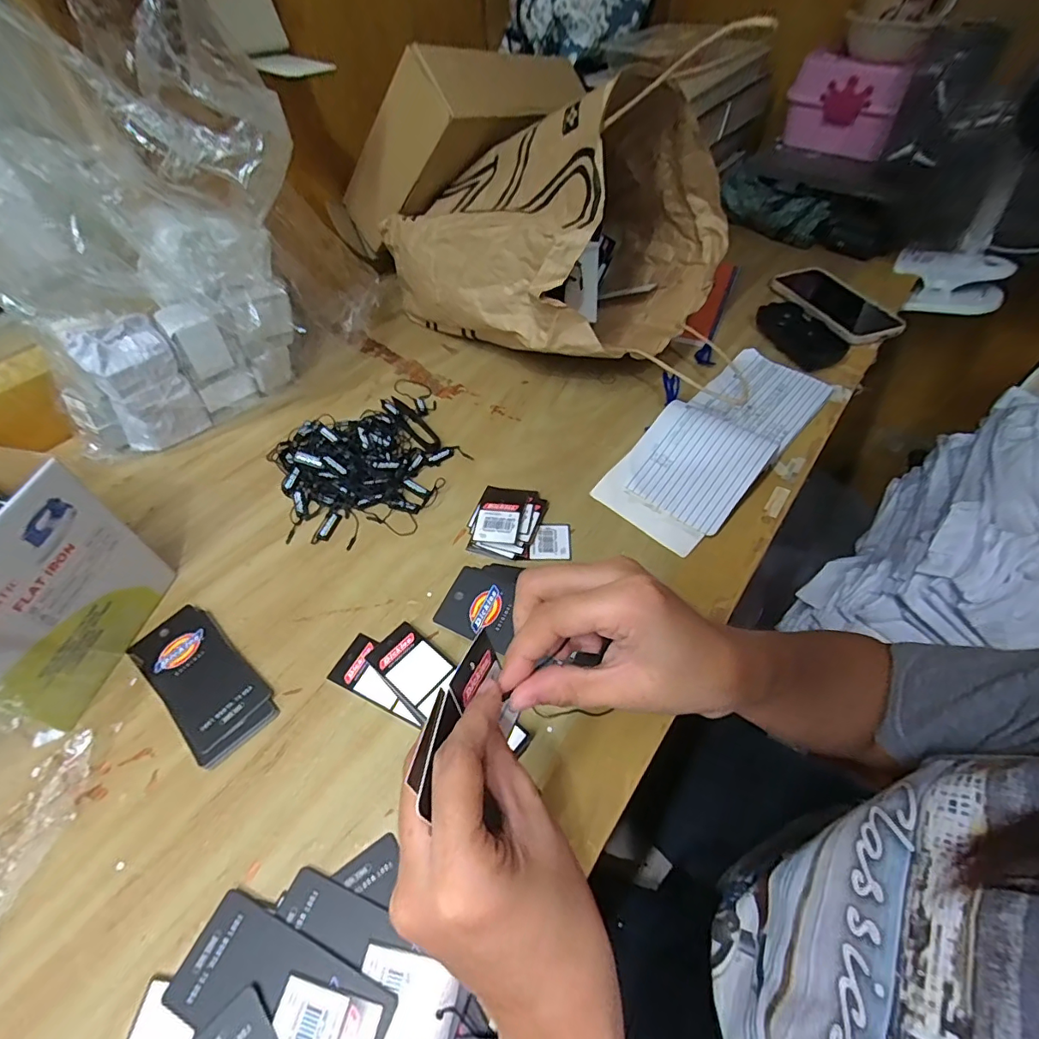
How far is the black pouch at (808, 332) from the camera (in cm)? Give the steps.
Opposite edges: (760, 305), (834, 365)
True span ≈ 10.9 cm
Span in pixels = √((834 - 760)² + (365 - 305)²) = 95 px
Focal length ≈ 500 px
Depth = focal length · true span / span in pixels = 500 · 10.9 / 95 = 57.4 cm
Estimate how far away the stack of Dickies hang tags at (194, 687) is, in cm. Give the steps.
Opposite edges: (159, 625), (246, 741)
True span ≈ 10.1 cm
Span in pixels = √((246 - 159)² + (741 - 625)²) = 145 px
Depth = focal length · true span / span in pixels = 500 · 10.1 / 145 = 34.8 cm
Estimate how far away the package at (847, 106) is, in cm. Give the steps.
Opposite edges: (787, 95), (896, 114)
True span ≈ 16.3 cm
Span in pixels = √((896 - 787)² + (114 - 95)²) = 111 px
Depth = focal length · true span / span in pixels = 500 · 16.3 / 111 = 73.4 cm
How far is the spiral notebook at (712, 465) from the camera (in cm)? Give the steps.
Opposite edges: (779, 363), (640, 531)
True span ≈ 20.5 cm
Span in pixels = √((779 - 640)² + (531 - 363)²) = 218 px
Depth = focal length · true span / span in pixels = 500 · 20.5 / 218 = 47.0 cm
